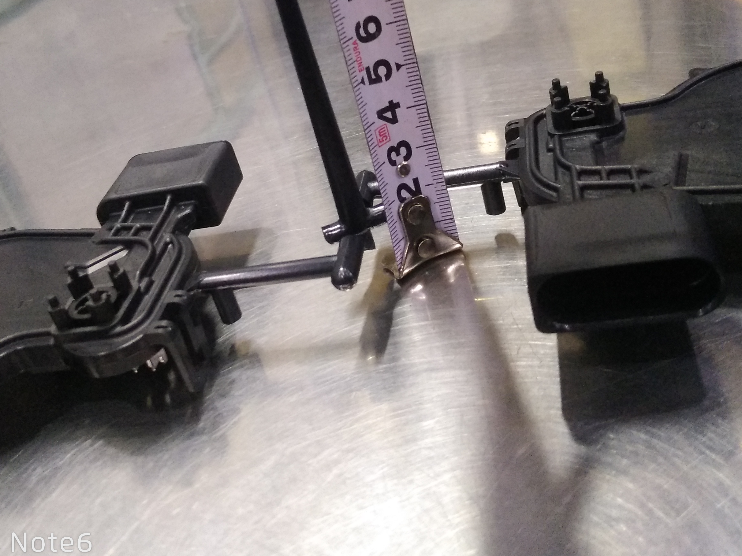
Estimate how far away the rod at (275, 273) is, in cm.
20.2
